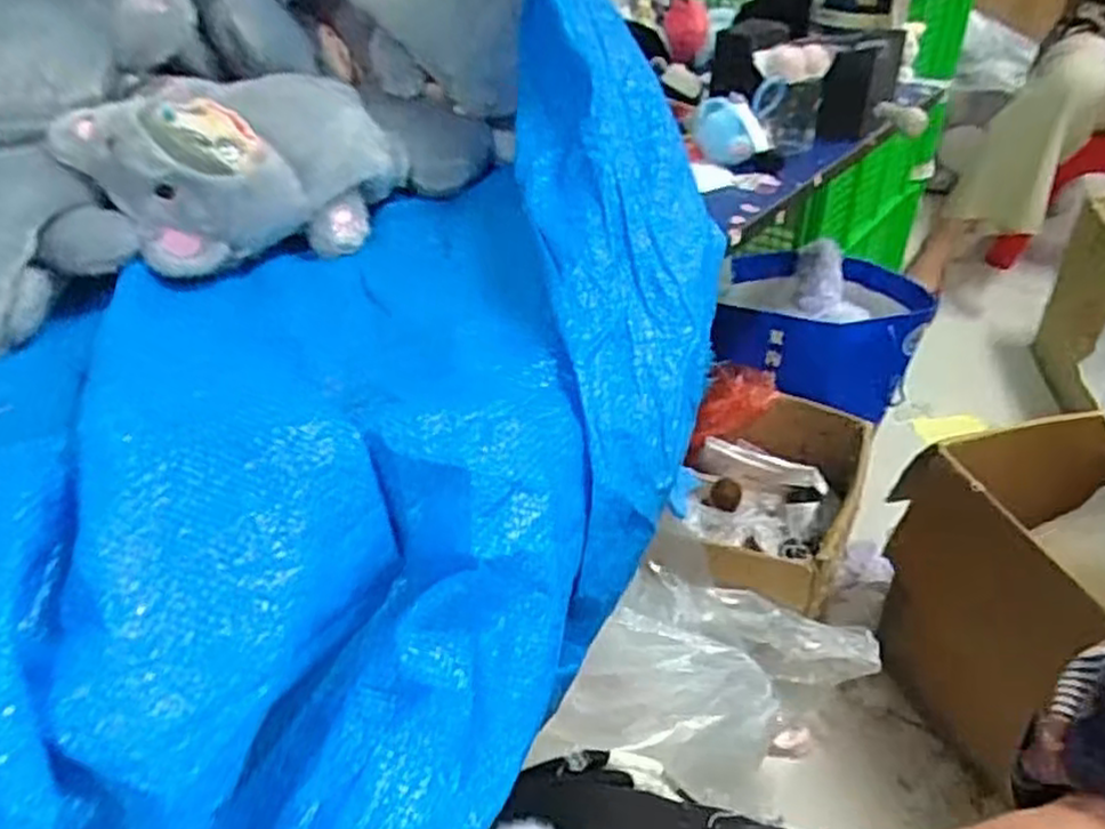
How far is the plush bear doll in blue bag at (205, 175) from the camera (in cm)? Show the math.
Edge pixels: (61, 163), (372, 115)
True size ≈ 19.3 cm
Apparent size = √((372 − 61)² + (163 − 115)²) = 315 px
Focal length ≈ 820 px
Depth = focal length × true size / apparent size = 820 × 19.3 / 315 = 50.2 cm
